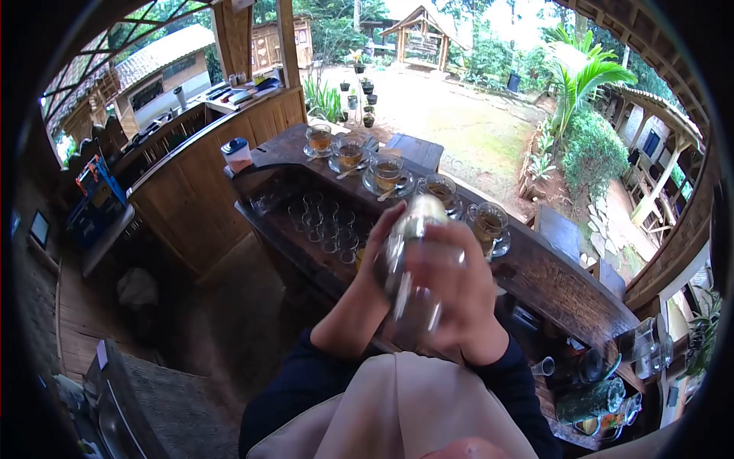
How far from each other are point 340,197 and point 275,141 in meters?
0.351

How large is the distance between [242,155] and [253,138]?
80.1 centimetres

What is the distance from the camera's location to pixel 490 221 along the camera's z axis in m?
0.517

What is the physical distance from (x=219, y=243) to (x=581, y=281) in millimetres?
1930

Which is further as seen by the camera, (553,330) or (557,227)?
(557,227)

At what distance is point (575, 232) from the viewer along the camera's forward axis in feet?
3.005

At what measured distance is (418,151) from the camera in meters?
1.221

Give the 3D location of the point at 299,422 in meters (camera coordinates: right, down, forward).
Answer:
(-0.068, 0.175, 0.165)

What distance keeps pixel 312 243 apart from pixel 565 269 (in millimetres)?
743

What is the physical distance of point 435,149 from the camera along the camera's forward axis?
124.7cm

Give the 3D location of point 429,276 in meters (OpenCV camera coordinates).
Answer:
(0.041, 0.026, 0.158)

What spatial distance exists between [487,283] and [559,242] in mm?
1090

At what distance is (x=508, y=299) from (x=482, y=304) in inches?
21.02

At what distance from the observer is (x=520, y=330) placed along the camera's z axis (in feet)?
1.717

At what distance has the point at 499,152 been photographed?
3.113 meters

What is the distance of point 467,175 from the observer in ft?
9.059

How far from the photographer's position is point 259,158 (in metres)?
0.708

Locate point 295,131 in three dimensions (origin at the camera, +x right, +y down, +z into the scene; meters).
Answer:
(-0.290, -0.414, 0.805)

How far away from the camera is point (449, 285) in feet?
0.516
